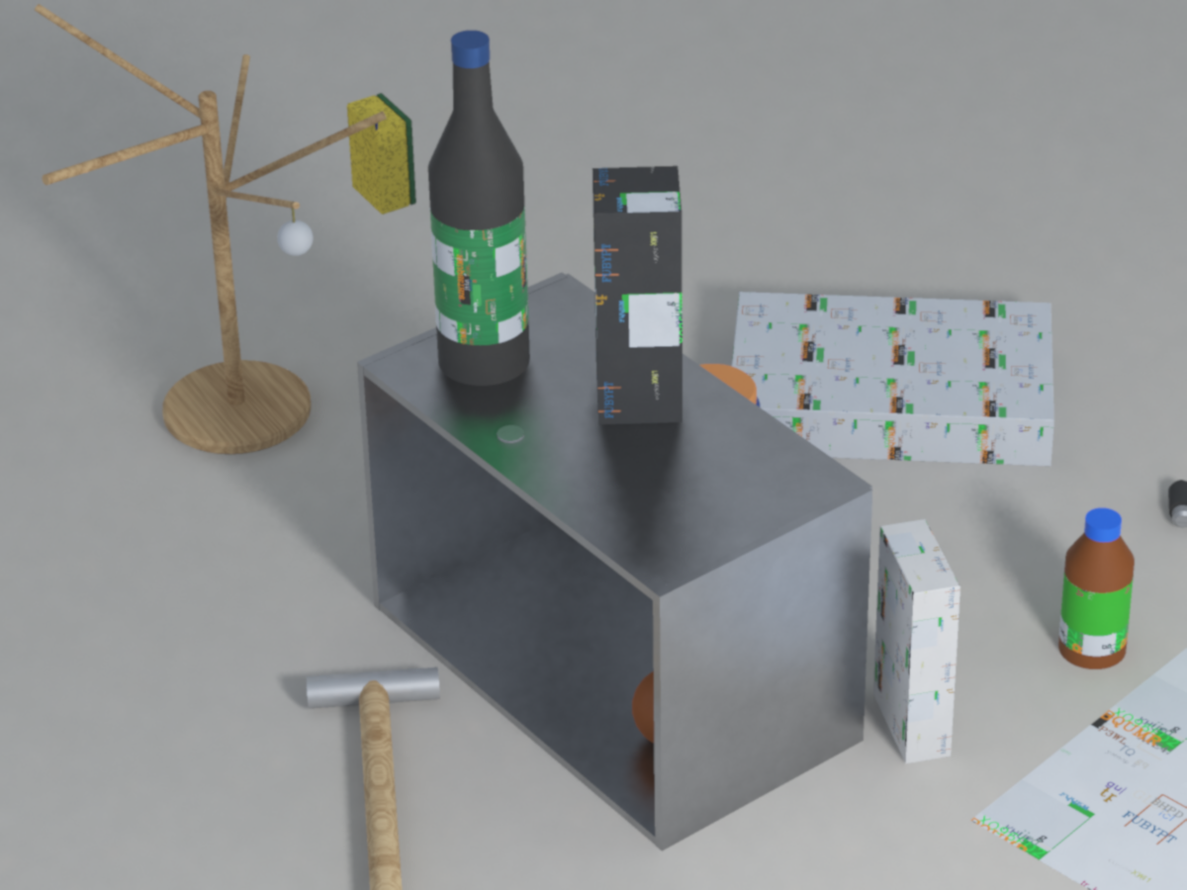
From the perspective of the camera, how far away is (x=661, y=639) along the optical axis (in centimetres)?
263.5

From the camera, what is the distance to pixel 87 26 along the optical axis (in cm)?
386.0

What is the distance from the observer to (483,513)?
304.0cm

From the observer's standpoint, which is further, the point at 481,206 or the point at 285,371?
the point at 285,371

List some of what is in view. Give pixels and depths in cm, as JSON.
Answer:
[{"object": "coin", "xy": [510, 433], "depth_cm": 278.0}, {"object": "bottle", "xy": [1097, 593], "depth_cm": 288.6}]

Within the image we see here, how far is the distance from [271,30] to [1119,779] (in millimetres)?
1482

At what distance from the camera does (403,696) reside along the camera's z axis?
2902 mm

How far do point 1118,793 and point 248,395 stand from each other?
3.053ft

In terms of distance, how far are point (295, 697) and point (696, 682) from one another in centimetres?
40.6

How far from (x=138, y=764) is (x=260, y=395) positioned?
1.669ft

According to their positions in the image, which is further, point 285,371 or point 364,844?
point 285,371

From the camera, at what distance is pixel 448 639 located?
2.968 meters

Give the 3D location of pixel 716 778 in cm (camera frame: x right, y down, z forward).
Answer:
(9.8, 26.5, 276.3)

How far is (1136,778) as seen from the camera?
2.822 meters

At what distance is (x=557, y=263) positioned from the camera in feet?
11.333

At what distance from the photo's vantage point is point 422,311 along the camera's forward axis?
3.389 metres

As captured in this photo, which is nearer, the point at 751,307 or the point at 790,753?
the point at 790,753

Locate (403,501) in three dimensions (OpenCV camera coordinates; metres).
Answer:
(-0.163, 0.049, 2.969)
